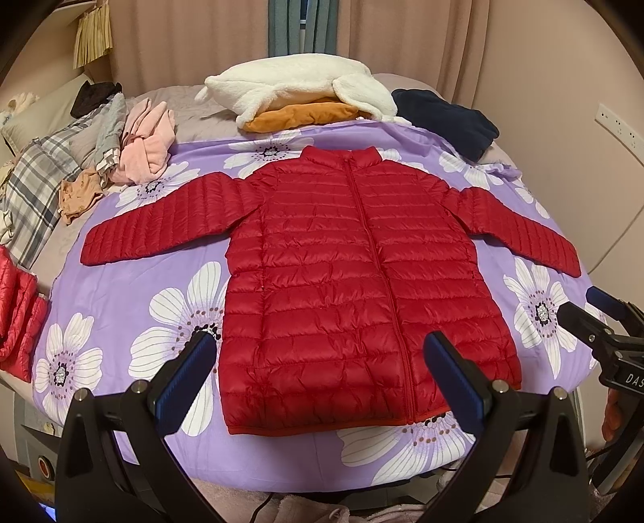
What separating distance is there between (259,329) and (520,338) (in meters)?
0.37

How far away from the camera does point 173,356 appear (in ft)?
0.83

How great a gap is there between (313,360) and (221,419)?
0.13 meters

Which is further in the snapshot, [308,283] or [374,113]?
[374,113]

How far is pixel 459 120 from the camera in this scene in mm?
520

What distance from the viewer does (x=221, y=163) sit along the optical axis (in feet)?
1.76

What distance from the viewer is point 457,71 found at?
909 mm

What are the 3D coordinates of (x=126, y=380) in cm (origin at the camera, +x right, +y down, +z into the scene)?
(-26.2, 16.0, 22.0)

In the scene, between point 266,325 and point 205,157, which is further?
point 205,157

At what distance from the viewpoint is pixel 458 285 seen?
306mm

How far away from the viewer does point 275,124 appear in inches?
20.59

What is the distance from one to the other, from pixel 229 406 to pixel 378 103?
0.72 meters

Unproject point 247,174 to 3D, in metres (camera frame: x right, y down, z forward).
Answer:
(-0.165, -0.191, 0.504)

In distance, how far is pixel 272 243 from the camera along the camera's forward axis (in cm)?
34.4

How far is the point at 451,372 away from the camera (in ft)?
0.26

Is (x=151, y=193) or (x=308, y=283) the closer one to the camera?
(x=308, y=283)

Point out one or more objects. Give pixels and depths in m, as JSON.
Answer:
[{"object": "white fleece", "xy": [298, 89], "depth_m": 0.500}, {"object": "purple flowered sheet", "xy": [121, 290], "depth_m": 0.306}, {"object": "navy garment", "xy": [447, 121], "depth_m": 0.533}, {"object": "orange garment", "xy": [302, 115], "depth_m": 0.526}, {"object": "red quilted puffer jacket", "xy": [342, 274], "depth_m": 0.306}]

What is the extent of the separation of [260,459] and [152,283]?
297mm
